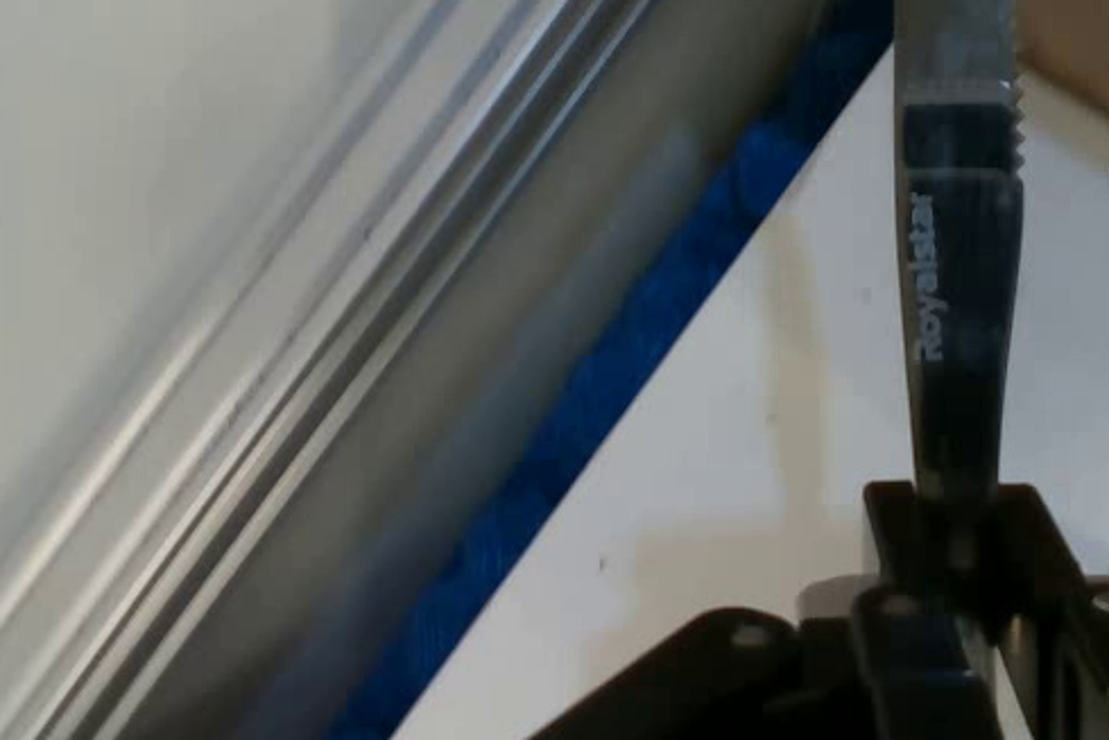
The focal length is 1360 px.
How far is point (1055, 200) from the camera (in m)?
0.462
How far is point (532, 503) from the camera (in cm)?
75.9
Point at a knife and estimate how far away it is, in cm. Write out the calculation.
Position in the image: (958, 96)
Opposite edges: (898, 173), (1016, 171)
Apparent size = √((1016 - 898)² + (173 - 171)²) = 118 px
Real size ≈ 1.3 cm
Distance = focal length × real size / apparent size = 1360 × 1.3 / 118 = 15.0 cm
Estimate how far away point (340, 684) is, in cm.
87.9
